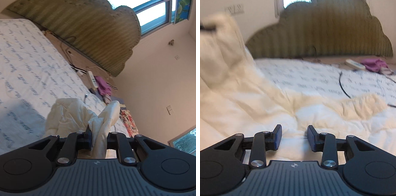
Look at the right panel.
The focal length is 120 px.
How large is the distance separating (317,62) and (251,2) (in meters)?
0.846

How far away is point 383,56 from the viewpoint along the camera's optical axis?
1.458m

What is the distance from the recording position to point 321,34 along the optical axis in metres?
1.102

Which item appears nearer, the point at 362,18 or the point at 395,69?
the point at 395,69

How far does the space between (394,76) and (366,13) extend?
1.132 metres

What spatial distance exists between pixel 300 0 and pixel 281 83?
101.0 cm

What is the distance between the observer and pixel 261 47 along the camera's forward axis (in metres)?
1.000

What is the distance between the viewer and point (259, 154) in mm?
65

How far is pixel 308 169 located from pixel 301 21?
119.2 cm

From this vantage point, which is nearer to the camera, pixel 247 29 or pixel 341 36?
pixel 247 29

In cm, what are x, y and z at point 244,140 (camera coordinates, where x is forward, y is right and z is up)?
(8.5, -4.1, -3.3)

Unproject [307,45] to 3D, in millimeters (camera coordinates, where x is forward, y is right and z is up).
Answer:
(1111, 95, 503)

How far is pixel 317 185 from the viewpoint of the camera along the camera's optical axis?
43 mm

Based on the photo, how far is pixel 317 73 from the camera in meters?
0.611

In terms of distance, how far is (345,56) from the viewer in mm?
1231

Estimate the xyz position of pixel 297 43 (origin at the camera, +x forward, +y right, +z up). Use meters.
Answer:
(1.073, -0.004, 0.512)

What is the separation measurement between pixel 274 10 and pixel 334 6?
0.622 metres

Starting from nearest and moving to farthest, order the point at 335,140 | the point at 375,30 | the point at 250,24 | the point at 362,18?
the point at 335,140 → the point at 250,24 → the point at 362,18 → the point at 375,30

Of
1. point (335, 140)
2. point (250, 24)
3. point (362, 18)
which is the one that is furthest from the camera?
point (362, 18)

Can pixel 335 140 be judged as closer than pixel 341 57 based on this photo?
Yes

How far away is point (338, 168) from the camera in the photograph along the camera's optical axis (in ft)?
0.182

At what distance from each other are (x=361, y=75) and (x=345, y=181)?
0.631m

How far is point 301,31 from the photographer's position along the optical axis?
1031mm
